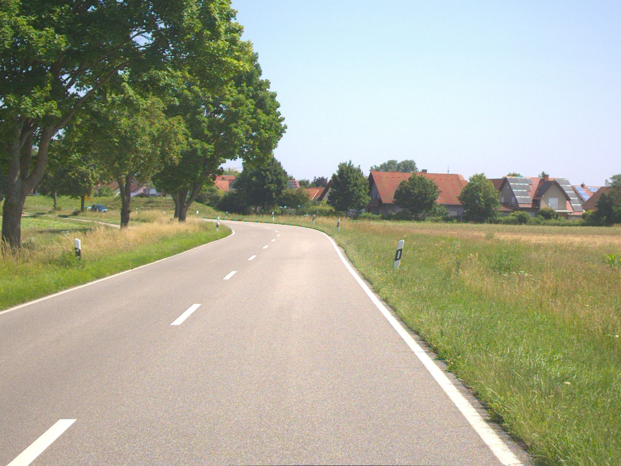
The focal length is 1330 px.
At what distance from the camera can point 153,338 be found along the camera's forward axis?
15829mm

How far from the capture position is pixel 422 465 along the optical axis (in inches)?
318

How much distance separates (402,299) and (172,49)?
15.6 meters

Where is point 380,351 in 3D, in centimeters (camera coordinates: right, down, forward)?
(77, 129, 1467)

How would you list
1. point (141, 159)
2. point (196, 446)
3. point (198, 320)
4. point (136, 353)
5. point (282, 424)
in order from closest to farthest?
point (196, 446) < point (282, 424) < point (136, 353) < point (198, 320) < point (141, 159)

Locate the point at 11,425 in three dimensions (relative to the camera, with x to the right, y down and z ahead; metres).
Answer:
(-2.13, 1.36, 9.49)

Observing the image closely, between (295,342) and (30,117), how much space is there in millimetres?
20119

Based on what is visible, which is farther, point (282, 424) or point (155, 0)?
point (155, 0)

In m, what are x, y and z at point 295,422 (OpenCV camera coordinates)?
(-0.11, 1.37, 9.68)

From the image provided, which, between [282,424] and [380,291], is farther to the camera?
[380,291]

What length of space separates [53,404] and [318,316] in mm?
9036

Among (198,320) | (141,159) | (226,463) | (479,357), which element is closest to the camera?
(226,463)

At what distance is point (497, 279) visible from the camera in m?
26.6

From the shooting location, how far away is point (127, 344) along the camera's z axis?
15.2 meters

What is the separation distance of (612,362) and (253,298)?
35.9 ft

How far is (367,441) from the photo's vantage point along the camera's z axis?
29.4 feet

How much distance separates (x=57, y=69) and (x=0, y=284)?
496 inches

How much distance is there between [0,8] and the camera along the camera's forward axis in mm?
31371

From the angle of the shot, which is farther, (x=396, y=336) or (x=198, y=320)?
(x=198, y=320)

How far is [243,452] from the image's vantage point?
27.8ft

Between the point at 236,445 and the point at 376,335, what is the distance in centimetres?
792

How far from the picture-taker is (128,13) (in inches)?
1323

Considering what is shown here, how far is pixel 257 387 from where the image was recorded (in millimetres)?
11497
